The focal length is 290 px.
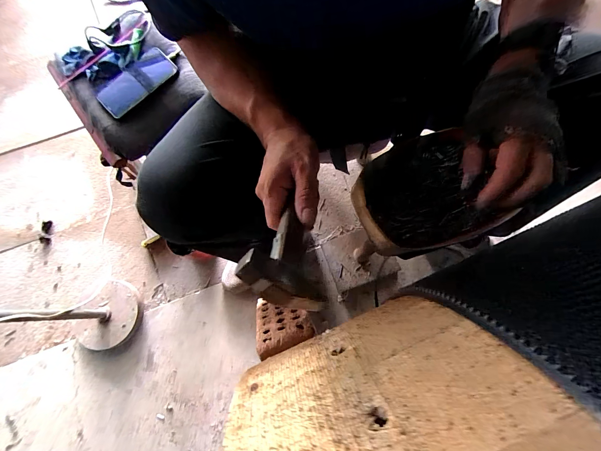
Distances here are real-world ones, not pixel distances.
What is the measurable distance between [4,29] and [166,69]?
0.887 meters

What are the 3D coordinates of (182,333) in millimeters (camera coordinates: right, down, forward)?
(-305, 279, 747)

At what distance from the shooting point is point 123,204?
2.733 feet

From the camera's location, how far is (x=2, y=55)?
3.111ft

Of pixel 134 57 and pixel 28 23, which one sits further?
pixel 28 23

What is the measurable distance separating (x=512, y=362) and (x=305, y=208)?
0.210 m

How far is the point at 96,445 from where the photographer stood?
0.691 metres

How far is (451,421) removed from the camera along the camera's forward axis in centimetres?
18.3

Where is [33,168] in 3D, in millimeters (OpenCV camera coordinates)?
(-811, -174, 873)

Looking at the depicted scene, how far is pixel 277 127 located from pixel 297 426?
0.992 ft

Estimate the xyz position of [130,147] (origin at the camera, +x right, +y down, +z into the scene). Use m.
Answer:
(-0.346, -0.159, 0.585)

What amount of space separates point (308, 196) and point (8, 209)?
1006 millimetres

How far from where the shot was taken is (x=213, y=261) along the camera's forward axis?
2.635ft

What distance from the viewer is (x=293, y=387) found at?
26.1cm

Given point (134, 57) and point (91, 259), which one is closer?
point (134, 57)

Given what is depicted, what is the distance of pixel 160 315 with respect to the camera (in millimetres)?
759

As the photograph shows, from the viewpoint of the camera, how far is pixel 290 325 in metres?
0.535

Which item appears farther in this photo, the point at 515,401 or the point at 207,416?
the point at 207,416

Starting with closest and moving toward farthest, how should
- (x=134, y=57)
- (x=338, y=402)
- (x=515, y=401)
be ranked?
(x=515, y=401) < (x=338, y=402) < (x=134, y=57)

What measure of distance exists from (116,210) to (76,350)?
0.380m

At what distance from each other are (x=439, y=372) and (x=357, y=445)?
7.8 centimetres

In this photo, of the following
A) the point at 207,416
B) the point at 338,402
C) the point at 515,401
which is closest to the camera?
the point at 515,401

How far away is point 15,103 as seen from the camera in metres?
0.935
